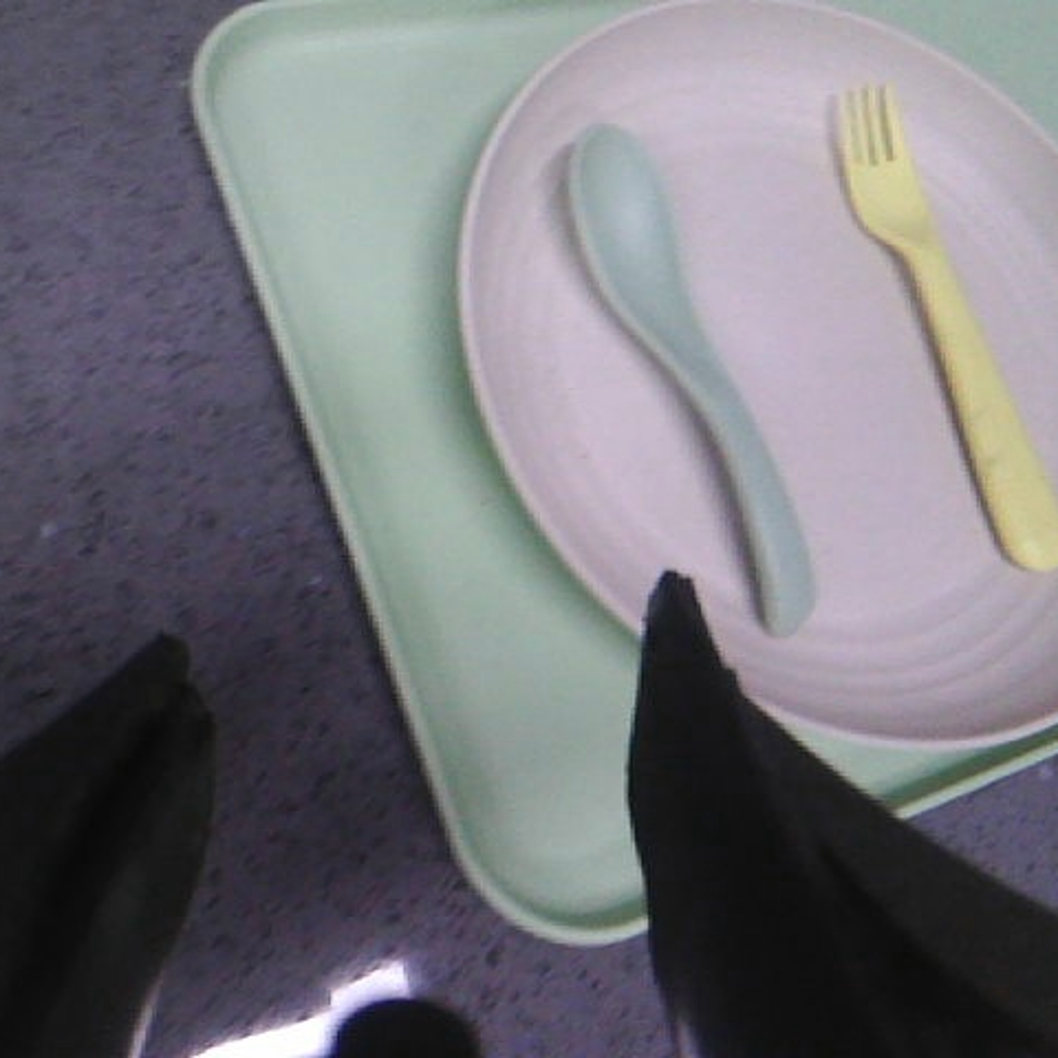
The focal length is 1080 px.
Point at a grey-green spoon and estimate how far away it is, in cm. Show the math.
Location: (618, 203)
Opposite edges: (586, 131), (790, 633)
Size in the image = √((790 - 586)² + (633 - 131)²) = 542 px
Physical size ≈ 15.2 cm
Depth = focal length × physical size / size in the image = 1080 × 15.2 / 542 = 30.3 cm
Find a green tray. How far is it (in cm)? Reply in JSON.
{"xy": [344, 111], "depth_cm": 31.0}
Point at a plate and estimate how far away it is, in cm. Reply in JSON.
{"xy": [933, 644], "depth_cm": 30.6}
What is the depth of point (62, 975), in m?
0.081
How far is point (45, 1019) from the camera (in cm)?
7.9
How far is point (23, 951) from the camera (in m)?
0.075
